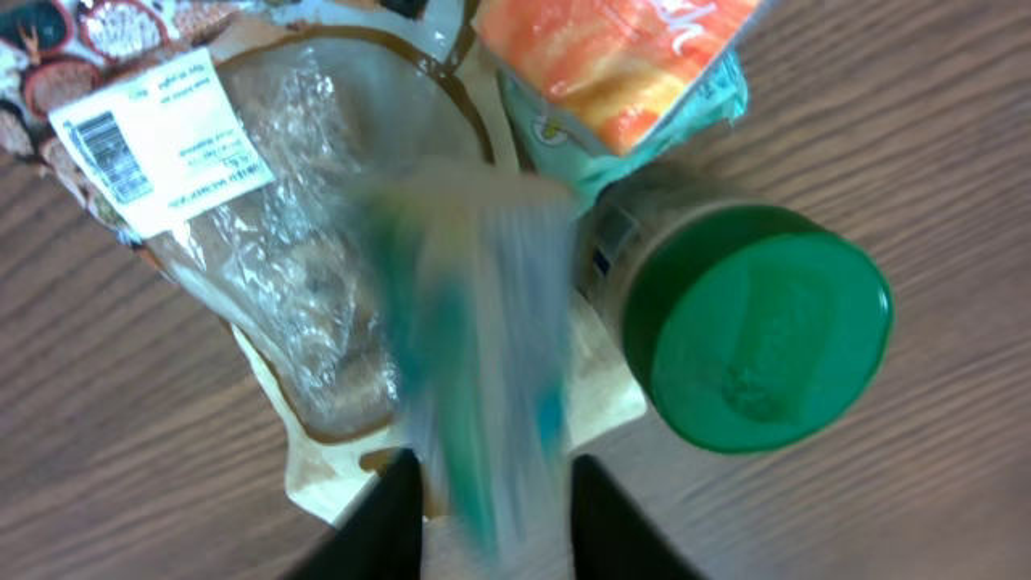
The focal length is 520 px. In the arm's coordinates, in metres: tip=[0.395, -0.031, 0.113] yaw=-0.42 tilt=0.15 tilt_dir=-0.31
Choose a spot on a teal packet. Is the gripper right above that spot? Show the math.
Teal packet: pixel (717, 102)
Going straight down, the gripper lands at: (466, 258)
Offset right in the image ≈ 0.071 m
Offset up in the image ≈ 0.059 m
Image right, in the arm's axes = (cos(yaw), sin(yaw)) = (cos(-0.42), sin(-0.42)) = (0.913, -0.408)
Image up, in the arm's axes = (-sin(yaw), cos(yaw)) = (0.408, 0.913)
Move = offset right · image right + offset up · image up = 0.071 · (0.913, -0.408) + 0.059 · (0.408, 0.913) = (0.089, 0.025) m
Target = tip + move = (0.395, -0.031) + (0.089, 0.025) = (0.484, -0.006) m
Length of the move = √(0.089² + 0.025²) = 0.092 m
Lined up (within 0.02 m)? 0.092 ≥ 0.02, so no
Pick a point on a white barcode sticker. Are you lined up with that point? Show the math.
White barcode sticker: pixel (152, 136)
Going straight down, the gripper lands at: (466, 258)
Offset right in the image ≈ -0.084 m
Offset up in the image ≈ 0.051 m
Image right, in the arm's axes = (cos(yaw), sin(yaw)) = (cos(-0.42), sin(-0.42)) = (0.913, -0.408)
Image up, in the arm's axes = (-sin(yaw), cos(yaw)) = (0.408, 0.913)
Move = offset right · image right + offset up · image up = -0.084 · (0.913, -0.408) + 0.051 · (0.408, 0.913) = (-0.056, 0.081) m
Target = tip + move = (0.395, -0.031) + (-0.056, 0.081) = (0.339, 0.050) m
Length of the move = √((-0.056)² + 0.081²) = 0.098 m
Lined up (within 0.02 m)? 0.098 ≥ 0.02, so no
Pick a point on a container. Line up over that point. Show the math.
Container: pixel (738, 298)
Going straight down, the gripper lands at: (466, 258)
Offset right in the image ≈ 0.061 m
Offset up in the image ≈ 0.017 m, ignoring height (the point only appears below the landing spot because of the viewpoint)
Image right, in the arm's axes = (cos(yaw), sin(yaw)) = (cos(-0.42), sin(-0.42)) = (0.913, -0.408)
Image up, in the arm's axes = (-sin(yaw), cos(yaw)) = (0.408, 0.913)
Move = offset right · image right + offset up · image up = 0.061 · (0.913, -0.408) + 0.017 · (0.408, 0.913) = (0.063, -0.009) m
Target = tip + move = (0.395, -0.031) + (0.063, -0.009) = (0.458, -0.040) m
Length of the move = √(0.063² + (-0.009)²) = 0.064 m
Lined up before moving (within 0.02 m)? 0.064 ≥ 0.02, so no
